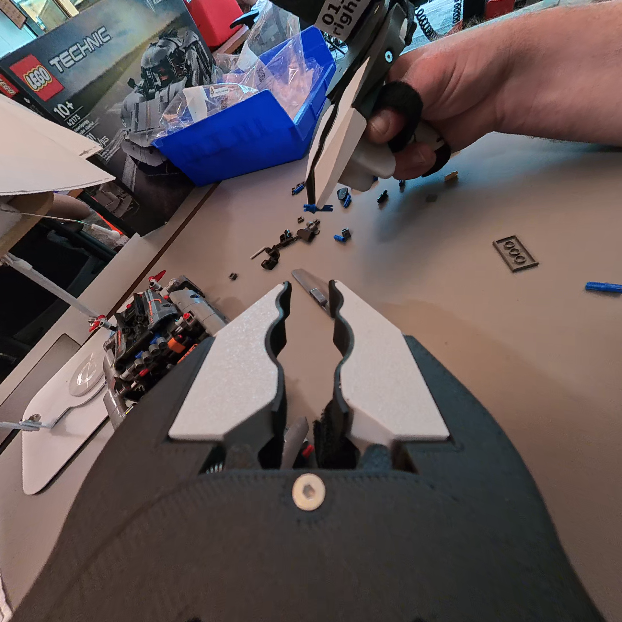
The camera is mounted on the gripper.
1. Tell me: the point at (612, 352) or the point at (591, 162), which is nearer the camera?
The point at (612, 352)
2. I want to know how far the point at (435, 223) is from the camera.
About 243mm
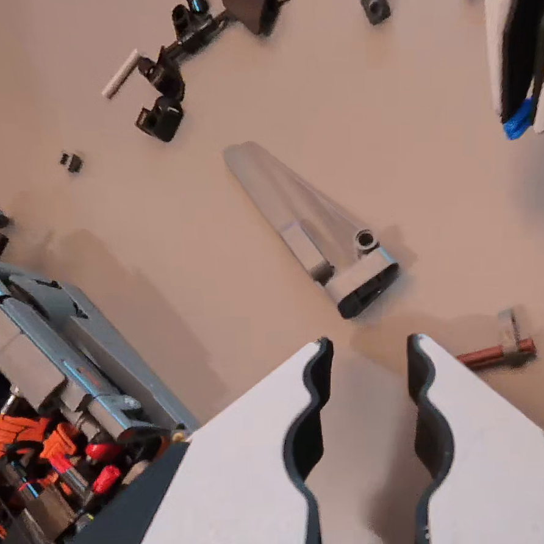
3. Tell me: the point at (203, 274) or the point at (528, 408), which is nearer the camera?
The point at (528, 408)
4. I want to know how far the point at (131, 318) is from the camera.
About 219mm
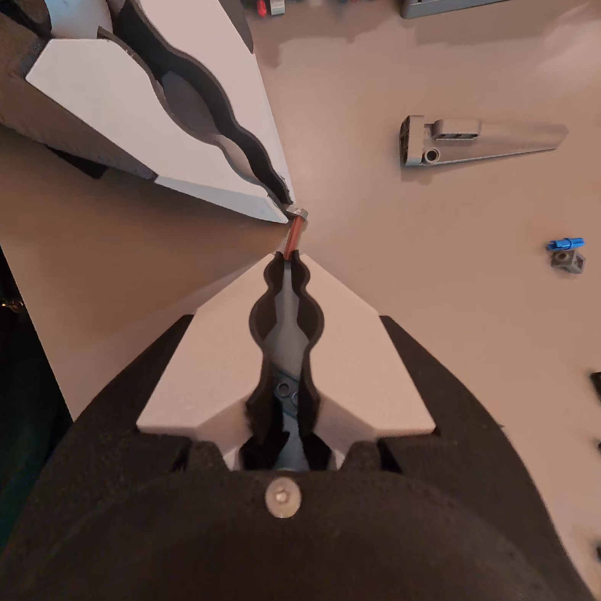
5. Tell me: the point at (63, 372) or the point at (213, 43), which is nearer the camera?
The point at (213, 43)
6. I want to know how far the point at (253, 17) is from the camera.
About 170mm
